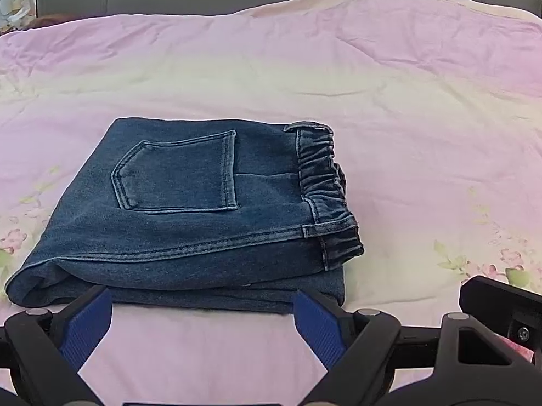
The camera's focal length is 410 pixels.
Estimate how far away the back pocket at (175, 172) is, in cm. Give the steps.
True span: about 13.7 cm
Endpoints: (111, 175), (232, 170)
Span in the image = sqrt((232 - 111)^2 + (175 - 170)^2) = 121 px
Depth = focal length * true span / span in the image = 410 * 13.7 / 121 = 46.4 cm
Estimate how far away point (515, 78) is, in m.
0.796
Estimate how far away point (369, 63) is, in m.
0.857
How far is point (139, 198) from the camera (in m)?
0.427
